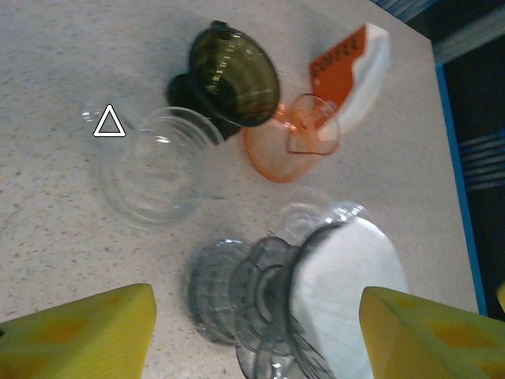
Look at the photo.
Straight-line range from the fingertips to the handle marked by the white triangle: 28 centimeters.
